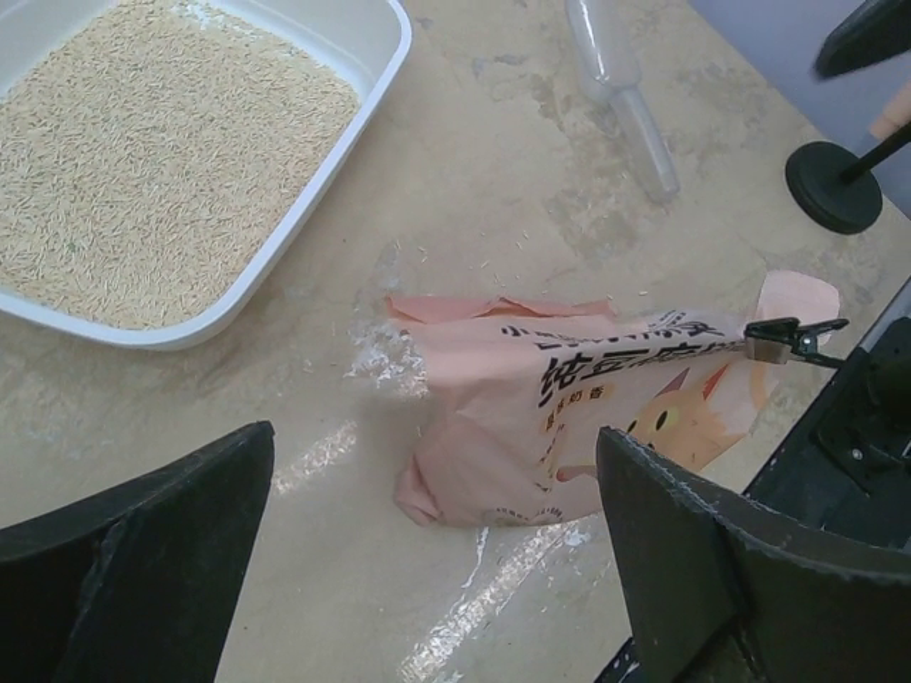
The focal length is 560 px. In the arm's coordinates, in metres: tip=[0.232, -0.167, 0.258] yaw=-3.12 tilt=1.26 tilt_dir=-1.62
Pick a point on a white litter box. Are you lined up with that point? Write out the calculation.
White litter box: at (359, 36)
Going straight down, the gripper lands at: (370, 527)
Error right in the image ~ -0.038 m
Error up in the image ~ 0.398 m
Image right, in the arm's axes = (cos(yaw), sin(yaw)) = (cos(-3.12), sin(-3.12)) = (-1.000, -0.022)
Image up, in the arm's axes = (-sin(yaw), cos(yaw)) = (0.022, -1.000)
Move = error right * image right + error up * image up = -0.038 * (-1.000, -0.022) + 0.398 * (0.022, -1.000) = (0.047, -0.397) m
Goal = tip + move = (0.232, -0.167) + (0.047, -0.397) = (0.279, -0.564) m
Length of the move = sqrt(0.047**2 + (-0.397)**2) = 0.400 m
Lined up (within 0.02 m)? 0.400 >= 0.02, so no
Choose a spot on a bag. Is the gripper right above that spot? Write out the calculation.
Bag: at (527, 376)
Going straight down, the gripper lands at: (370, 527)
Error right in the image ~ 0.052 m
Error up in the image ~ 0.047 m
Image right, in the arm's axes = (cos(yaw), sin(yaw)) = (cos(-3.12), sin(-3.12)) = (-1.000, -0.022)
Image up, in the arm's axes = (-sin(yaw), cos(yaw)) = (0.022, -1.000)
Move = error right * image right + error up * image up = 0.052 * (-1.000, -0.022) + 0.047 * (0.022, -1.000) = (-0.051, -0.048) m
Goal = tip + move = (0.232, -0.167) + (-0.051, -0.048) = (0.181, -0.215) m
Length of the move = sqrt((-0.051)**2 + (-0.048)**2) = 0.070 m
Lined up (within 0.02 m)? 0.070 >= 0.02, so no
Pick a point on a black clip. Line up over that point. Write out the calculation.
Black clip: at (779, 340)
Going straight down, the gripper lands at: (370, 527)
Error right in the image ~ 0.173 m
Error up in the image ~ 0.069 m
Image right, in the arm's axes = (cos(yaw), sin(yaw)) = (cos(-3.12), sin(-3.12)) = (-1.000, -0.022)
Image up, in the arm's axes = (-sin(yaw), cos(yaw)) = (0.022, -1.000)
Move = error right * image right + error up * image up = 0.173 * (-1.000, -0.022) + 0.069 * (0.022, -1.000) = (-0.171, -0.073) m
Goal = tip + move = (0.232, -0.167) + (-0.171, -0.073) = (0.061, -0.240) m
Length of the move = sqrt((-0.171)**2 + (-0.073)**2) = 0.186 m
Lined up already (within 0.02 m)? 0.186 >= 0.02, so no
